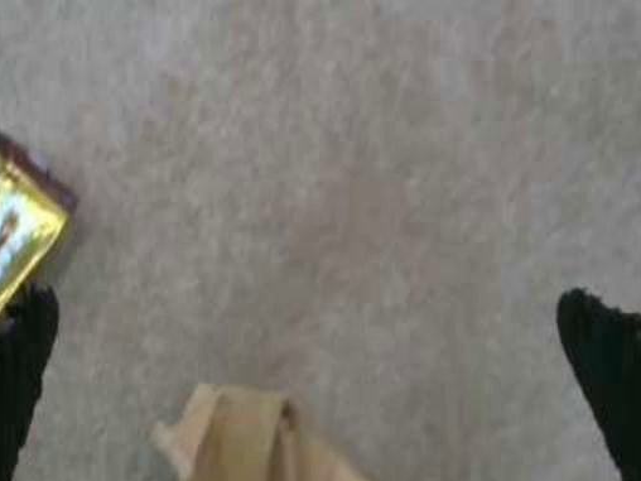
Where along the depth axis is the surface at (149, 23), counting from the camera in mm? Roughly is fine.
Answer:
It's 320 mm away.
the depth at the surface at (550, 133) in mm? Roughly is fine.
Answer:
Maybe 326 mm.
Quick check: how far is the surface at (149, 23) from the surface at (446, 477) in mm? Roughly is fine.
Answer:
Looks like 222 mm.
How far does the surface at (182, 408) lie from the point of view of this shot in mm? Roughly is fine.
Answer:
Somewhere near 262 mm.
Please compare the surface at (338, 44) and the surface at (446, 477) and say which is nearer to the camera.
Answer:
I'd say the surface at (446, 477).
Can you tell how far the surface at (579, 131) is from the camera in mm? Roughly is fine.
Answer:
That's 328 mm.
